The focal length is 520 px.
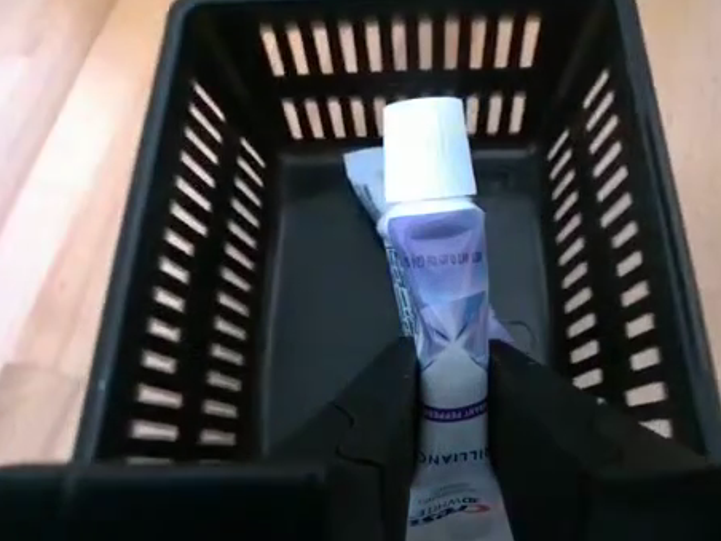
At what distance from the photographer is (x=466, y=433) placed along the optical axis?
3.46 inches

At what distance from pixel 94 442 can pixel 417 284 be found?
0.208 feet

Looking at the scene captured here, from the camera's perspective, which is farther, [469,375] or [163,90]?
[163,90]

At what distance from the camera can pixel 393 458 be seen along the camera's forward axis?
0.223 ft

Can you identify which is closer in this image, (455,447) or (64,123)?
(455,447)

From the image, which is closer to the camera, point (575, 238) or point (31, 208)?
point (575, 238)

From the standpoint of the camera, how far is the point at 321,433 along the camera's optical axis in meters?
0.068

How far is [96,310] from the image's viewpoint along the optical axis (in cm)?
16.4

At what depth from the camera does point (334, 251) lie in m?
0.159

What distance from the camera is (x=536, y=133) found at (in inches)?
6.16

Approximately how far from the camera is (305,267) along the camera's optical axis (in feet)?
0.518

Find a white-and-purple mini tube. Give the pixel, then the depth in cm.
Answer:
[431, 224], 8.6 cm

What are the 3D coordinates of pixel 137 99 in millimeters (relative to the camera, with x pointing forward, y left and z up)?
(194, 80, 62)

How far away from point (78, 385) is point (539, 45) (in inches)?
6.32

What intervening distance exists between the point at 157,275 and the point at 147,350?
0.63 inches

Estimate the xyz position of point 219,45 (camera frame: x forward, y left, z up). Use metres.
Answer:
(0.138, 0.036, 0.058)

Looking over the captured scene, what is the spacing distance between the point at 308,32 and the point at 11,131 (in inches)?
4.98

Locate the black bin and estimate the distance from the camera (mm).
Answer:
(209,288), 131 mm

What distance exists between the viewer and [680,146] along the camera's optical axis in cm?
16.0
